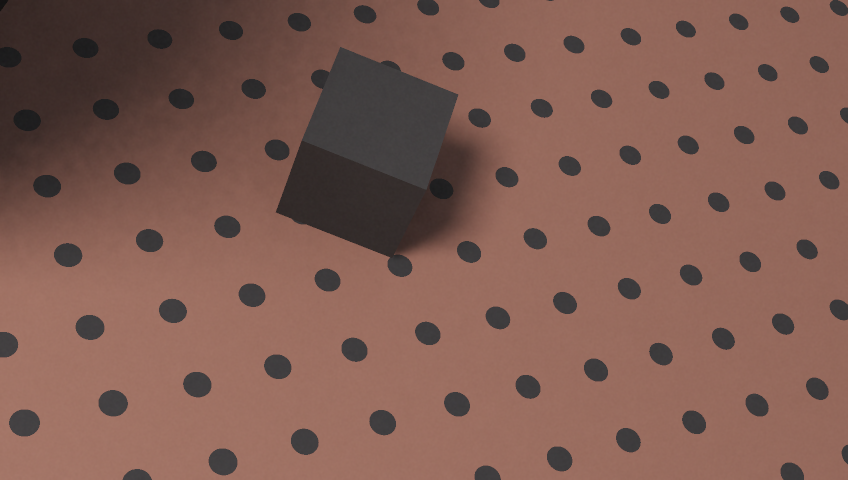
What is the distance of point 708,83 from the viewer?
27.78 inches

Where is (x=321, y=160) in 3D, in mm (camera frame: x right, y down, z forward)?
(-39, -30, 565)

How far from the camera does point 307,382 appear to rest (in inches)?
22.16

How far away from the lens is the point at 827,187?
69.1cm

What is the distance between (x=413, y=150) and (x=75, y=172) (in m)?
0.133

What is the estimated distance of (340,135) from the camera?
0.565 metres

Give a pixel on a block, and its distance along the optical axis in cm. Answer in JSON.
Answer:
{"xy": [367, 153], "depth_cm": 56.4}

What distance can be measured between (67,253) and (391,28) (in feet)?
0.617

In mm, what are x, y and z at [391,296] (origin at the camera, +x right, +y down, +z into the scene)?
(-13, 22, 593)

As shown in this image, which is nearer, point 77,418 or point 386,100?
point 77,418

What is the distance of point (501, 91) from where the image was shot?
2.187 feet

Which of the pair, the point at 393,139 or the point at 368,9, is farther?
the point at 368,9

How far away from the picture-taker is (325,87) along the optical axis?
0.575m

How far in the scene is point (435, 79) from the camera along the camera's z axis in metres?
0.660

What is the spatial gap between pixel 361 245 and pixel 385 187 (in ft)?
0.137

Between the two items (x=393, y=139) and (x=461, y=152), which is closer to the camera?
(x=393, y=139)

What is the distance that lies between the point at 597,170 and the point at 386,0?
123mm

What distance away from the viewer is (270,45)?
2.112 ft
